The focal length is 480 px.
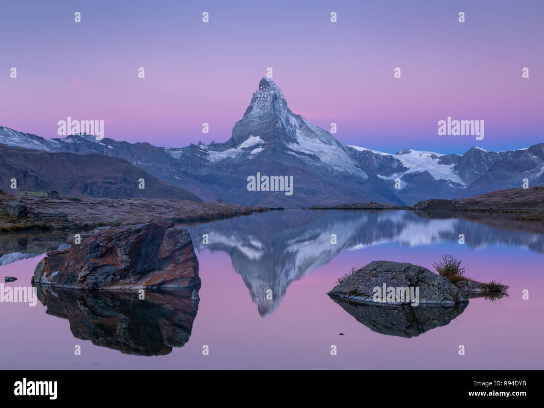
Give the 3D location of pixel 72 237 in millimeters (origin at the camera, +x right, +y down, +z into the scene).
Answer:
(-26888, 4466, 64392)

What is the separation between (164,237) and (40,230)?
5696 cm

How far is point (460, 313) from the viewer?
21.5m

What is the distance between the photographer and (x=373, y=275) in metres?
25.1

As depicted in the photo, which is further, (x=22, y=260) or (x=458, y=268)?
(x=22, y=260)

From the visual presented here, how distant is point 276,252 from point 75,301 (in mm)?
27150

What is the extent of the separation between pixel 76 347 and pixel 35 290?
39.9 feet

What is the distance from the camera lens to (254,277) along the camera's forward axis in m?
33.2

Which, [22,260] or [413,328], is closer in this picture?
[413,328]

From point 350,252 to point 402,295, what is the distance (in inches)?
991

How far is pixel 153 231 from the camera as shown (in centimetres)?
2916

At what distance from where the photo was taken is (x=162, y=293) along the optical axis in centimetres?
2612

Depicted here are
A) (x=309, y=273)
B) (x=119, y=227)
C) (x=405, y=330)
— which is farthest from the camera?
(x=309, y=273)

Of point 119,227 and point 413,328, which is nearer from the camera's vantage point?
point 413,328

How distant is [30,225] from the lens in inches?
3114

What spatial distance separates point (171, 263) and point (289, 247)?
26282 mm

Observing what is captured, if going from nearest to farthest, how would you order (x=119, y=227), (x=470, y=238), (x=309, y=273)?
(x=119, y=227) < (x=309, y=273) < (x=470, y=238)

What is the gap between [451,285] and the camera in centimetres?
2430

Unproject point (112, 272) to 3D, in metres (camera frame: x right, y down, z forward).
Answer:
(-9.18, 3.93, 27.40)

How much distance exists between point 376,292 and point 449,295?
140 inches

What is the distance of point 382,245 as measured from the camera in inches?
2164

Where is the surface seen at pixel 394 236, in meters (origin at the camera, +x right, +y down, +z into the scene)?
(17.34, 4.58, 68.01)

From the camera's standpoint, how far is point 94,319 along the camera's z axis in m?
20.9
